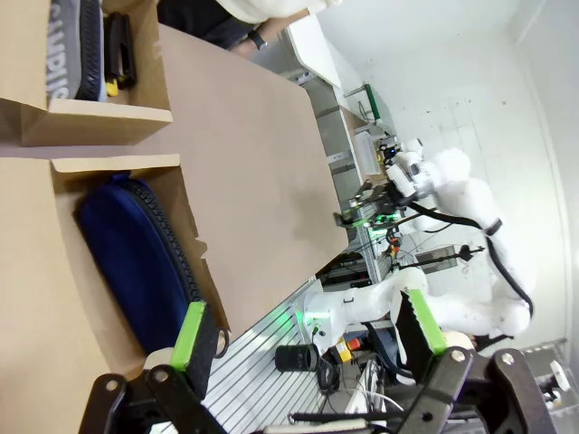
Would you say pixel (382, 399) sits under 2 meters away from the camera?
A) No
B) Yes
B) Yes
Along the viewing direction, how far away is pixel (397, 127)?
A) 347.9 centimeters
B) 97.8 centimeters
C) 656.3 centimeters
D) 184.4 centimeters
A) 347.9 centimeters
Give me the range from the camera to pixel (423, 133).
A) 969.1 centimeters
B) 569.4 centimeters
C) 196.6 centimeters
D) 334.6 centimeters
D) 334.6 centimeters
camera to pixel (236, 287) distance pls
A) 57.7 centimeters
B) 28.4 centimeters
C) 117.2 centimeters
A) 57.7 centimeters
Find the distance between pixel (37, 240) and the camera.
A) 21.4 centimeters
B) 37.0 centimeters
A) 21.4 centimeters
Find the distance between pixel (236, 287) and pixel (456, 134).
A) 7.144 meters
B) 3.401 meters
B) 3.401 meters
